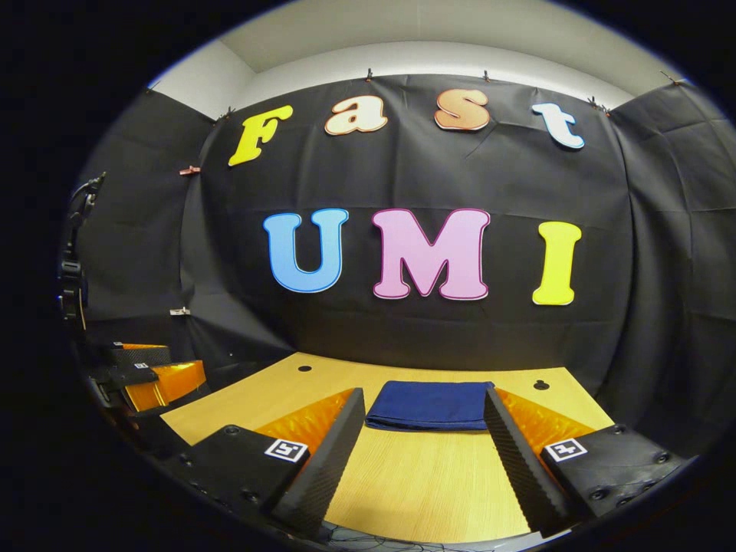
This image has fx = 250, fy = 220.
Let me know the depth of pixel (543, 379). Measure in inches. 23.0
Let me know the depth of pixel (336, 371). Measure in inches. 33.5
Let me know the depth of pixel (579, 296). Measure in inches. 22.4
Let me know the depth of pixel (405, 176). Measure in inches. 28.1
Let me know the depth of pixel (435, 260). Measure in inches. 28.1
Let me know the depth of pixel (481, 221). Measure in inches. 26.1
